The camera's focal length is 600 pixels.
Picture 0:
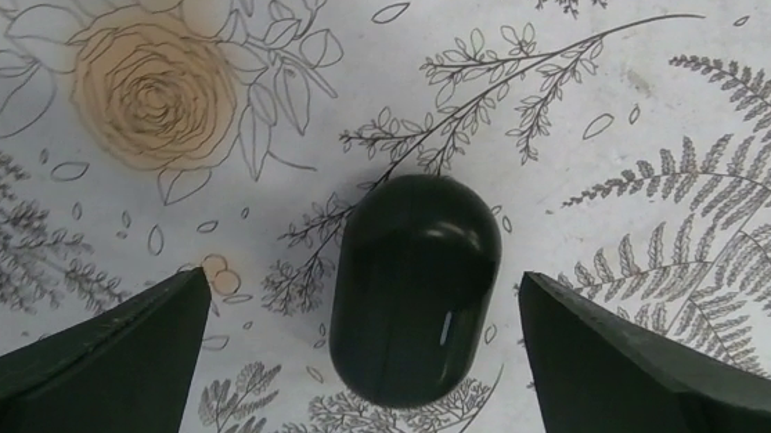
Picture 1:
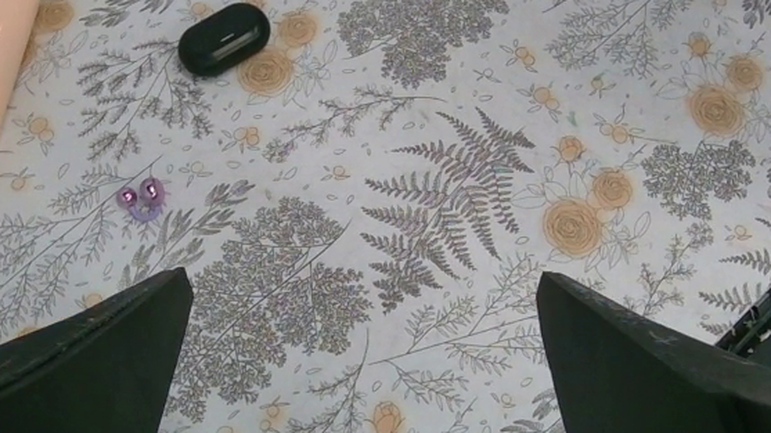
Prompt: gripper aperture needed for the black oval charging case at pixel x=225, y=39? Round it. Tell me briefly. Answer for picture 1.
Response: Roughly 0.04 m.

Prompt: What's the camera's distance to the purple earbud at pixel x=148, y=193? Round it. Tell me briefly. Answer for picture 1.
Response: Close to 0.38 m.

